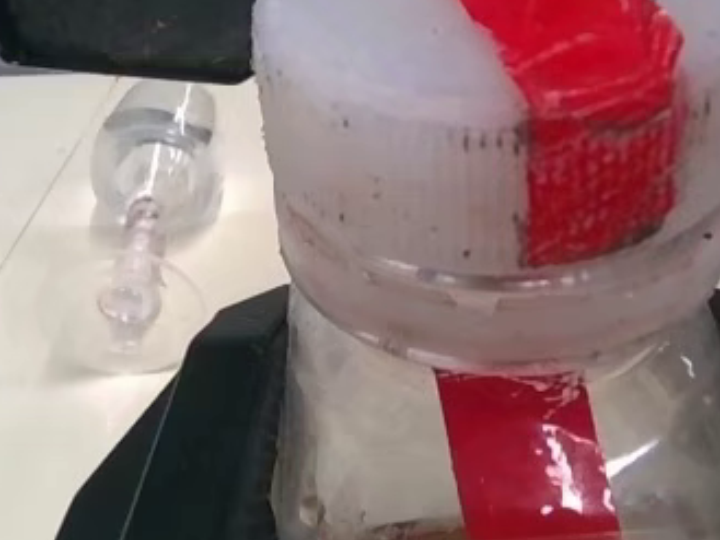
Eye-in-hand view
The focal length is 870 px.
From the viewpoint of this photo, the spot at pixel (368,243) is 62 mm away.
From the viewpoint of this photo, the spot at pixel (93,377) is 386 mm away.
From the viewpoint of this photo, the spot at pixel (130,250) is 443 mm away.
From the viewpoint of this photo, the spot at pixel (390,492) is 67 mm away.
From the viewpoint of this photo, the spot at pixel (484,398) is 68 mm away.
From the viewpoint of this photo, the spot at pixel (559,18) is 59 mm away.
